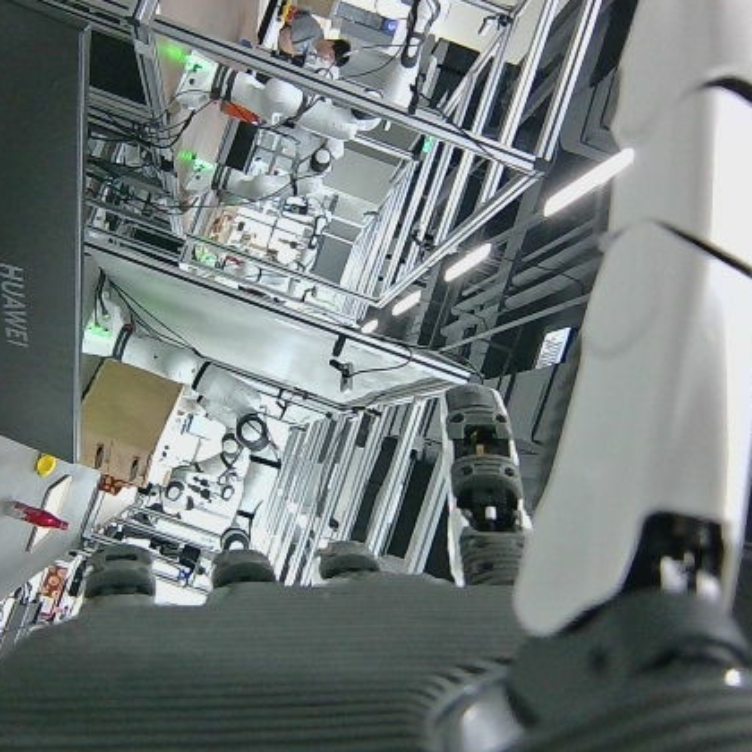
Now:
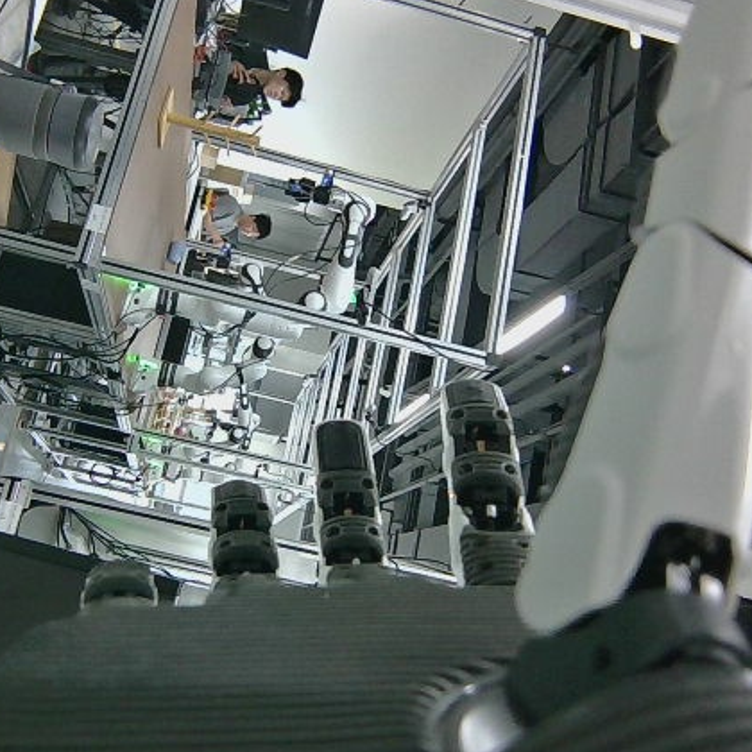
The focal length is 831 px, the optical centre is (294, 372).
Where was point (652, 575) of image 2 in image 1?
on the gripper
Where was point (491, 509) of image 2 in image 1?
on the gripper
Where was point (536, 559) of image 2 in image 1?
on the gripper
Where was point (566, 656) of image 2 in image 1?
on the gripper
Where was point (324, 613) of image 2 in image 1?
on the gripper
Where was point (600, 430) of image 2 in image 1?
on the gripper
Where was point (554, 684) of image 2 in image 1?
on the gripper
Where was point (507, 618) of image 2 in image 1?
on the gripper
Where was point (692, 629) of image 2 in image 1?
on the gripper
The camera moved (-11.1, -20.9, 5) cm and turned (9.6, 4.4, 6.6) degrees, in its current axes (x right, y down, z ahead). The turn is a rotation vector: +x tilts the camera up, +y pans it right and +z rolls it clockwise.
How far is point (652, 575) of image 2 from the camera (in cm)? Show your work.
Same point in image 1: it moves with the camera, so can't triangulate
Estimated depth ≈ 9.5 cm
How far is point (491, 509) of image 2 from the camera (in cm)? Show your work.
Same point in image 1: it moves with the camera, so can't triangulate
Estimated depth ≈ 22.5 cm
